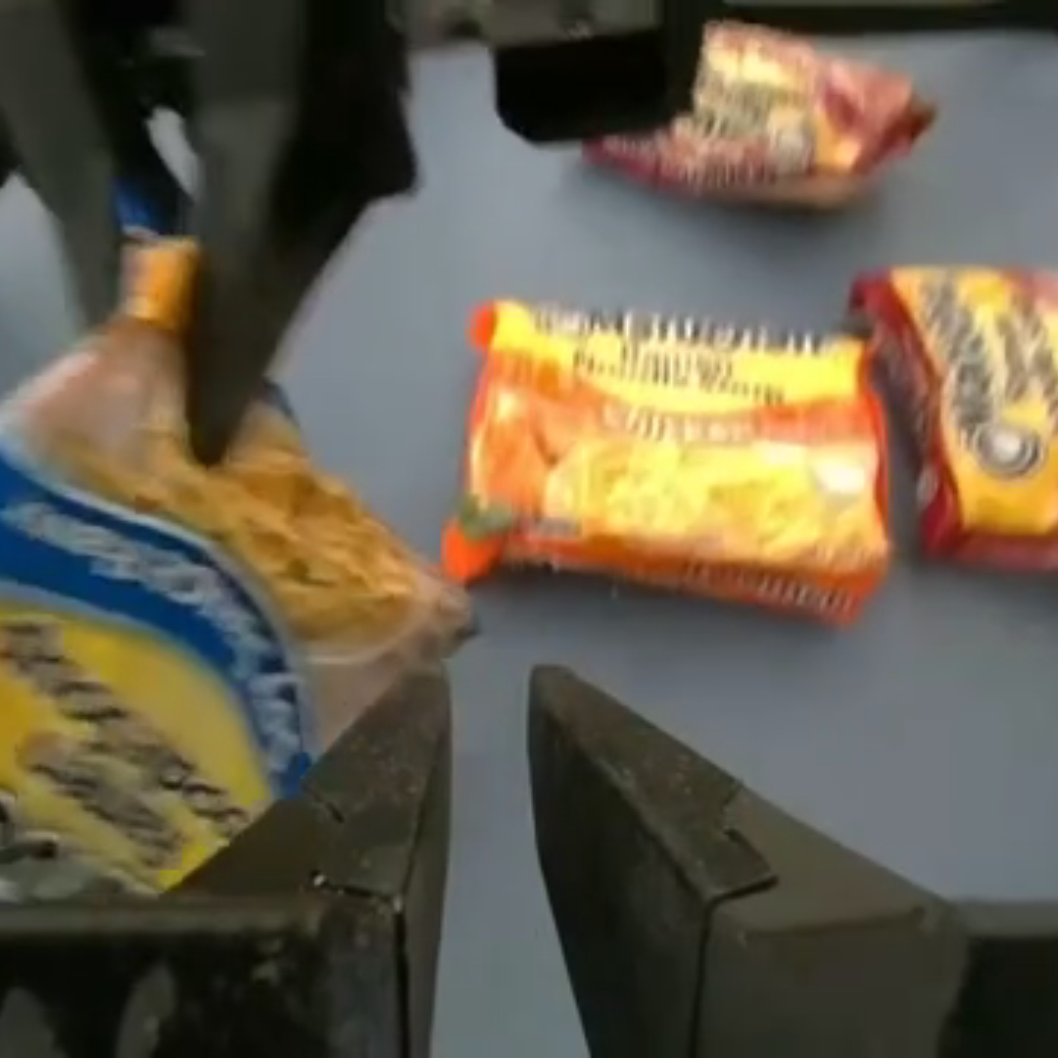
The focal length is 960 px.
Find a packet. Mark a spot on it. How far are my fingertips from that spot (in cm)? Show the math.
Where the fingertips would meet: at (490, 705), depth ≈ 11.0 cm
Packet: at (677, 436), depth ≈ 28.9 cm
Forward = object depth - fingertip depth = 28.9 - 11.0 = 17.9 cm
Right of the fingertips ≈ 7.4 cm
Down from the fingertips ≈ -5.0 cm
Total distance = √(forward² + right² + down²) = √(17.9² + 7.4² + (-5.0)²) = 20.0 cm
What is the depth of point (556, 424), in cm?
29.3
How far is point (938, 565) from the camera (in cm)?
29.6
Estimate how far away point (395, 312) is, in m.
0.374
